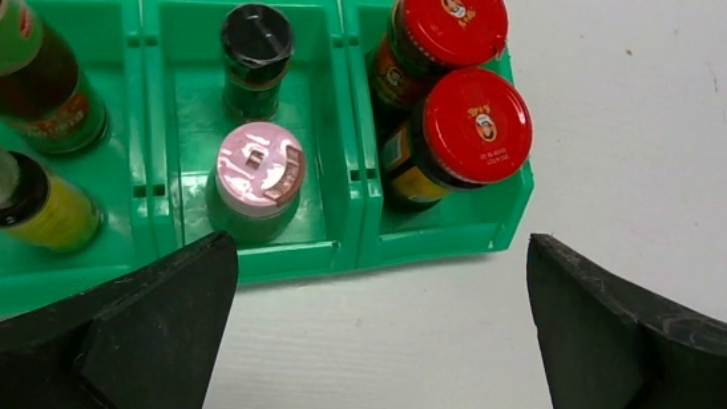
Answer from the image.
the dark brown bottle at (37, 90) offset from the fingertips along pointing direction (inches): 4
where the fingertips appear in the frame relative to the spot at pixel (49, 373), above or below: above
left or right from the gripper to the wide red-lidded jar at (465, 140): right
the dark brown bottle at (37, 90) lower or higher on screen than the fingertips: higher
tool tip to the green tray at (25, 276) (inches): 10
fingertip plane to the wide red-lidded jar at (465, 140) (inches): 5
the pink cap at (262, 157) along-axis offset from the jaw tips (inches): 4
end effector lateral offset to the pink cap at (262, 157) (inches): 3 to the left
